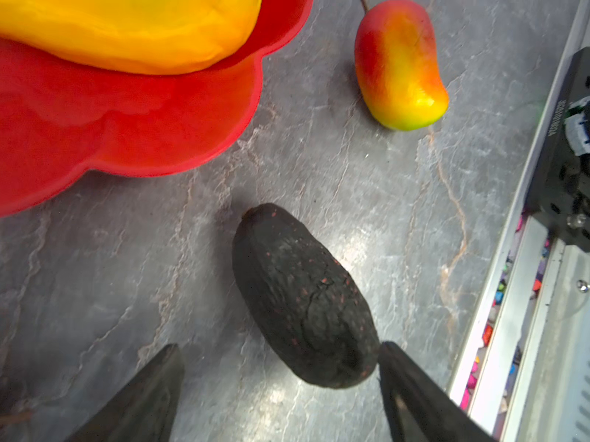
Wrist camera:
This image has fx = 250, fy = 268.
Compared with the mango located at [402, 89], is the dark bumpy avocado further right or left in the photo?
left
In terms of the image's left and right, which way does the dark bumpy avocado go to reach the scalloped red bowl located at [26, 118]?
left
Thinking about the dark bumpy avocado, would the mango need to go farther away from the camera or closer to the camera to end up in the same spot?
closer
